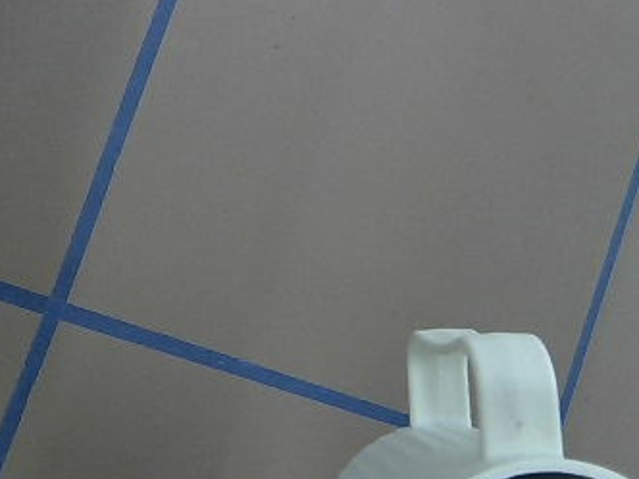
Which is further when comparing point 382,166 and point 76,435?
point 382,166

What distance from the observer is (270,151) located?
0.533 metres

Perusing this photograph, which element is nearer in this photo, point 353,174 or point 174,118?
point 174,118

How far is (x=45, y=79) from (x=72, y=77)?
1.5 cm

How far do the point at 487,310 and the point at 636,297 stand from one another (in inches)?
5.88

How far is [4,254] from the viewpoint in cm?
45.4

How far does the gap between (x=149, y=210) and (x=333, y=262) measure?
13.0 cm

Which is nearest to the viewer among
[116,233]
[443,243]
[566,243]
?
[116,233]

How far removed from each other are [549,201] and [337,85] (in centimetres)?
19.7

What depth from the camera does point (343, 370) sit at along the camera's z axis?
580mm

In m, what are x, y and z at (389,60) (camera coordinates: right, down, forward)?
(0.045, -0.114, 0.573)

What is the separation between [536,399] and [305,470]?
0.312 meters

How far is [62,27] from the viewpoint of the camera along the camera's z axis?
0.456 metres

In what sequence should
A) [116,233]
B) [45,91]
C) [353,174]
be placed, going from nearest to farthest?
[45,91] < [116,233] < [353,174]

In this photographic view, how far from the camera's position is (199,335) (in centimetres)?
52.2

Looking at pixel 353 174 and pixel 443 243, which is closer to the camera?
pixel 353 174

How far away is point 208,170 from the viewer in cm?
51.3

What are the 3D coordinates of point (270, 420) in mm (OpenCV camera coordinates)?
(-30, 110, 555)

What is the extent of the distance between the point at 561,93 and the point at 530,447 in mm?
424

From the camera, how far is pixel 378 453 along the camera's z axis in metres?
0.307

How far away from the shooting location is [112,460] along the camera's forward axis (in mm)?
502

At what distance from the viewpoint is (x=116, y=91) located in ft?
1.563

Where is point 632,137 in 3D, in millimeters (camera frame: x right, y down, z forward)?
(234, -78, 701)
